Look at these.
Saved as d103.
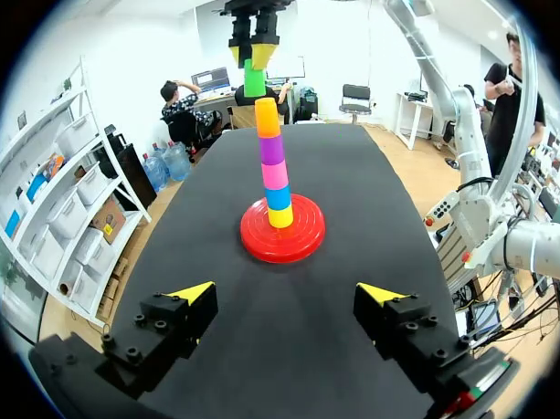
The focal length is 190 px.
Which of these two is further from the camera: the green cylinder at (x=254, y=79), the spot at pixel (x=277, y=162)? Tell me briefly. The spot at pixel (x=277, y=162) is further away.
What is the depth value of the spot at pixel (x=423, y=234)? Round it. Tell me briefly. Estimated at 13 inches.
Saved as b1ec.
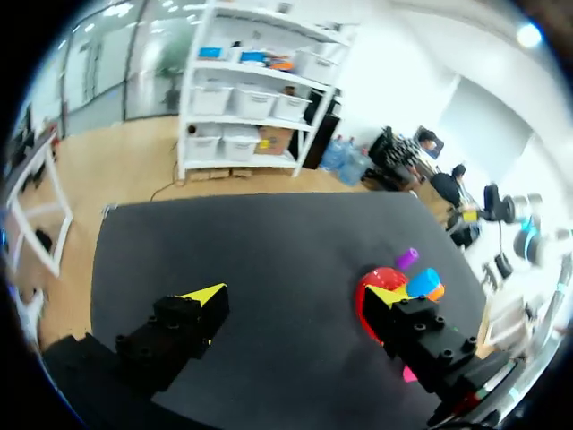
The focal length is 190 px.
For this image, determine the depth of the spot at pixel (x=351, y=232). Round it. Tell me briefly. That's 18 inches.
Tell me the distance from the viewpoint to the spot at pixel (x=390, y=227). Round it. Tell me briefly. About 21 inches from the camera.
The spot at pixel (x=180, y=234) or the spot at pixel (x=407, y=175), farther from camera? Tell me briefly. The spot at pixel (x=407, y=175), it's more distant.
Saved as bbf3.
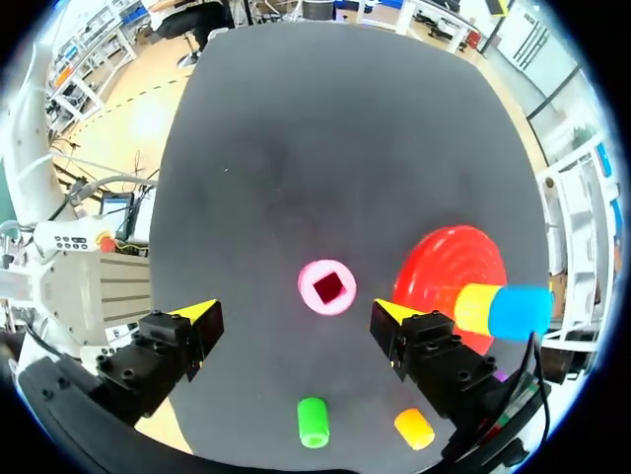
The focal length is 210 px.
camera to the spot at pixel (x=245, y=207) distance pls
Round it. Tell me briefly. Somewhere near 7 inches.
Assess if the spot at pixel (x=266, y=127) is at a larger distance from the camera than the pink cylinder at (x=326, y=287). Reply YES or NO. YES.
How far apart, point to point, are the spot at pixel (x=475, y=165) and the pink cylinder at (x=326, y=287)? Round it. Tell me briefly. That's roughly 10 inches.
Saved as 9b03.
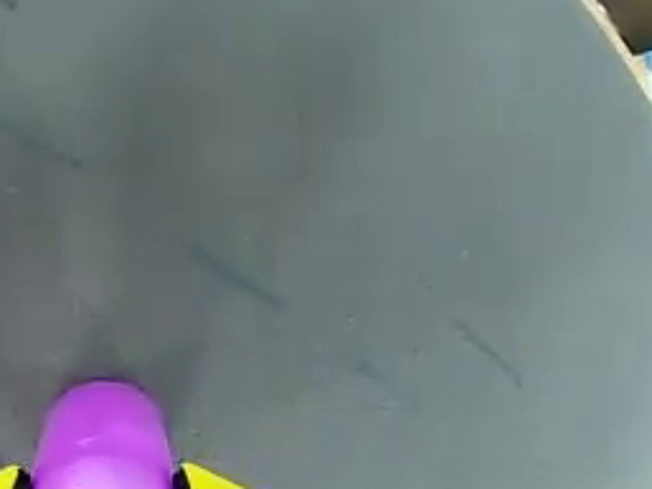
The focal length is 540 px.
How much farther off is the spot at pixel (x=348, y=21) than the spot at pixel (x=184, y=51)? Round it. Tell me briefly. by 1 inch
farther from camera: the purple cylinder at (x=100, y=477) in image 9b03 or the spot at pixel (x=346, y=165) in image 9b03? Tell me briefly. My answer is the spot at pixel (x=346, y=165) in image 9b03.
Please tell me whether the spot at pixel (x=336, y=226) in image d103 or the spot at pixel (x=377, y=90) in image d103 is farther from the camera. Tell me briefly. That would be the spot at pixel (x=377, y=90) in image d103.
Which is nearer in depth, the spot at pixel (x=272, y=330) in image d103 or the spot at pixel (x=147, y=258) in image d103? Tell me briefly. The spot at pixel (x=272, y=330) in image d103 is in front.
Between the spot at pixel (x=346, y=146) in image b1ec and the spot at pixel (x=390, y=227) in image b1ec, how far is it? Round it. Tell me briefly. It comes to 72 inches.
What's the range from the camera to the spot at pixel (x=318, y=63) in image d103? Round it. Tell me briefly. Around 91 inches.
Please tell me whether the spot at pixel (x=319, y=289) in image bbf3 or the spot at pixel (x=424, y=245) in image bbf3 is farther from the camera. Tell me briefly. The spot at pixel (x=424, y=245) in image bbf3, it's more distant.
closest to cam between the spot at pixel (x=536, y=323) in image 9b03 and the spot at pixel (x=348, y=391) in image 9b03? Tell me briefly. The nearer one is the spot at pixel (x=348, y=391) in image 9b03.
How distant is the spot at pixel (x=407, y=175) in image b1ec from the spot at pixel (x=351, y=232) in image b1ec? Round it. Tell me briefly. Just about 79 inches.
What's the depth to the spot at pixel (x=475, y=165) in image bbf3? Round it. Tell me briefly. Estimated at 8 inches.
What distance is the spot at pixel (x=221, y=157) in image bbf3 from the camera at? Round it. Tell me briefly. I'd estimate 8 inches.
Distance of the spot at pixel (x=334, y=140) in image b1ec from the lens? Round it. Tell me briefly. Maybe 81 inches.
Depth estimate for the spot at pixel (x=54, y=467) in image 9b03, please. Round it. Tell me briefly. It's roughly 3 inches from the lens.
